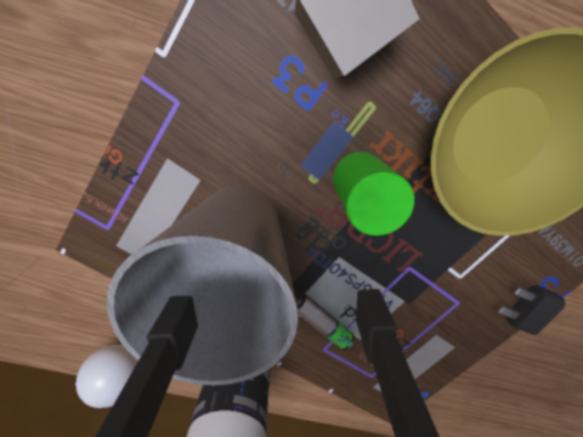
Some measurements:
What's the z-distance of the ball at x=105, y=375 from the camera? 25.4 cm.
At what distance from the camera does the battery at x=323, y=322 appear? I'd estimate 26.2 cm.
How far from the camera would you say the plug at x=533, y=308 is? It's 25.8 cm away.
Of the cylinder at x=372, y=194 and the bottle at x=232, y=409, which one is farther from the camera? Looks like the bottle.
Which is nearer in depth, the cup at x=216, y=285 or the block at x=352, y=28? The block sits closer.
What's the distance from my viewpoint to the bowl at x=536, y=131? The depth is 21.1 cm.
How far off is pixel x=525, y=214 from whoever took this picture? Around 21.4 cm.
